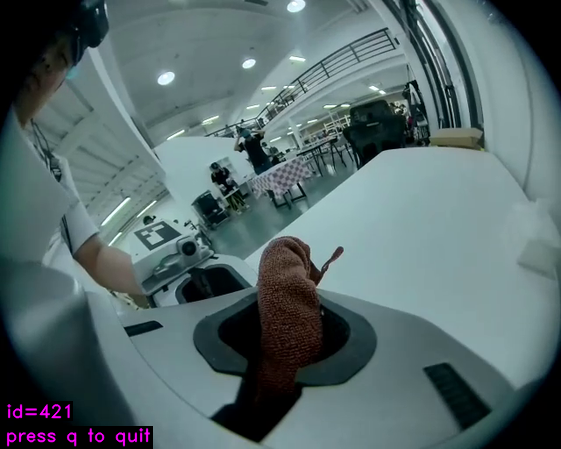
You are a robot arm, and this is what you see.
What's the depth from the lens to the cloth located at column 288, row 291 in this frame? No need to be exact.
Estimated at 0.07m.
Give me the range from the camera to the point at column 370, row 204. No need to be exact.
0.31m from the camera.
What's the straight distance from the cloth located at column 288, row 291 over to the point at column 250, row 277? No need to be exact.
It's about 0.09m.
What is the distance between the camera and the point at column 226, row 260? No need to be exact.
Roughly 0.17m.
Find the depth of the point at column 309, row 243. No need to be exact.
Around 0.29m.
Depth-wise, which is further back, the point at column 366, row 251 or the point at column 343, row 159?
The point at column 343, row 159 sits farther back.
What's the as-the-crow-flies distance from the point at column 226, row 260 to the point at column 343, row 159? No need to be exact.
Close to 3.34m.
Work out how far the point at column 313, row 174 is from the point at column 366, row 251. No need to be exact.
Around 3.20m, point to point.
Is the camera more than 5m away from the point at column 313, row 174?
no
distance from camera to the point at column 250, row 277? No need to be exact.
That's 0.14m.
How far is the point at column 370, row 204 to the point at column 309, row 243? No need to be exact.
My estimate is 0.19m.
